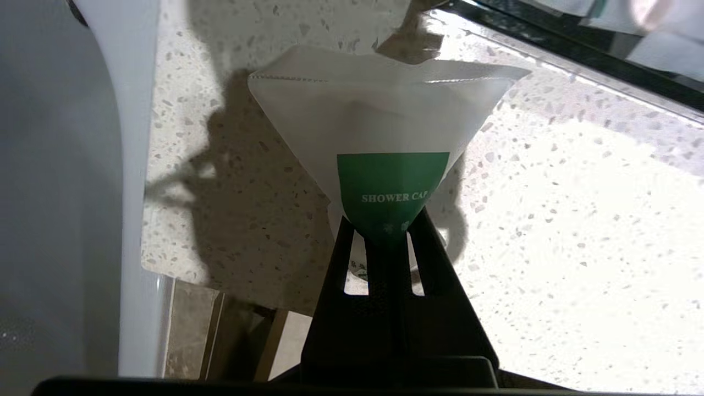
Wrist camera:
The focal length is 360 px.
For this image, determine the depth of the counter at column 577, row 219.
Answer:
177 millimetres
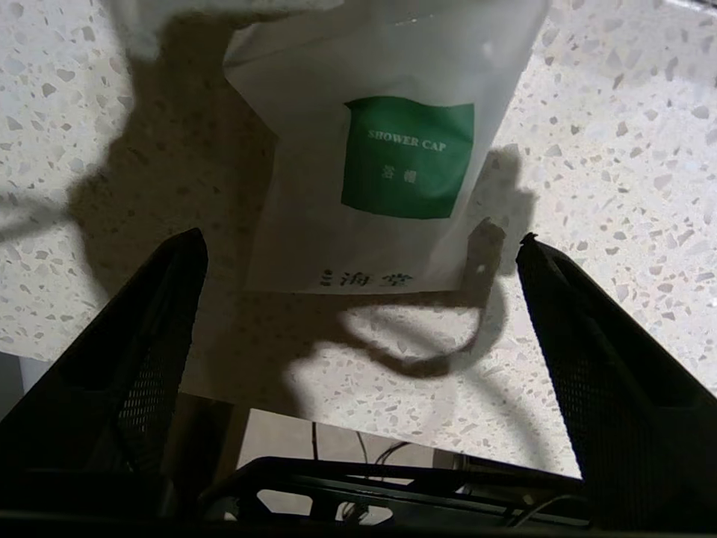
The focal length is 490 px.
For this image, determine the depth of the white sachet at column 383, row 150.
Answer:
111 millimetres
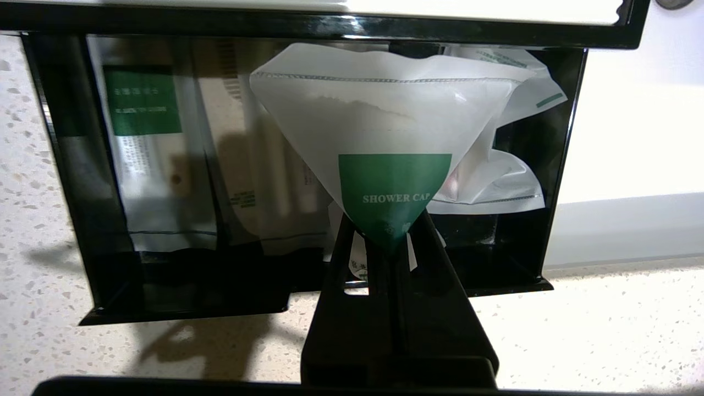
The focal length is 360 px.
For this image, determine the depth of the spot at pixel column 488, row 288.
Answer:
170 millimetres
